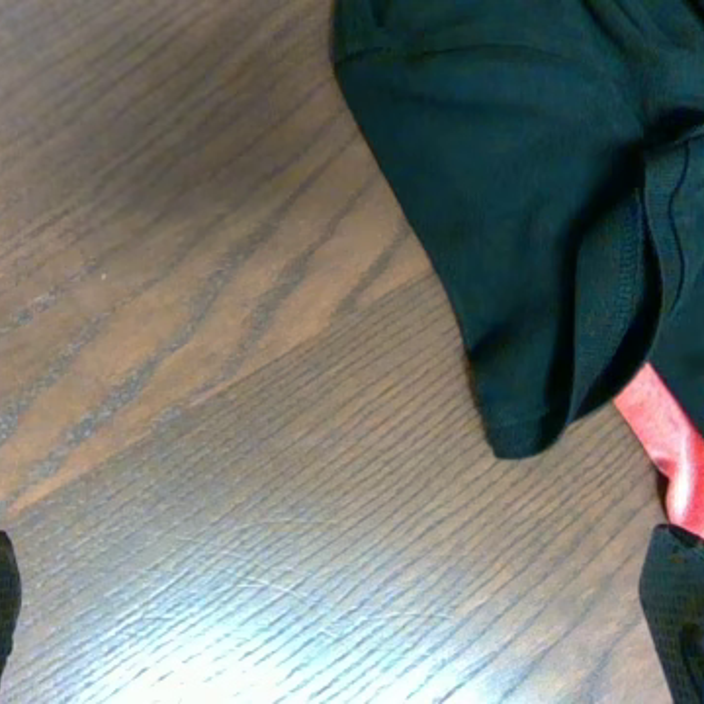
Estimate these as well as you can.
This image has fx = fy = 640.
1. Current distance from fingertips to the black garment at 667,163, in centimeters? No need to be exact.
About 22 cm.
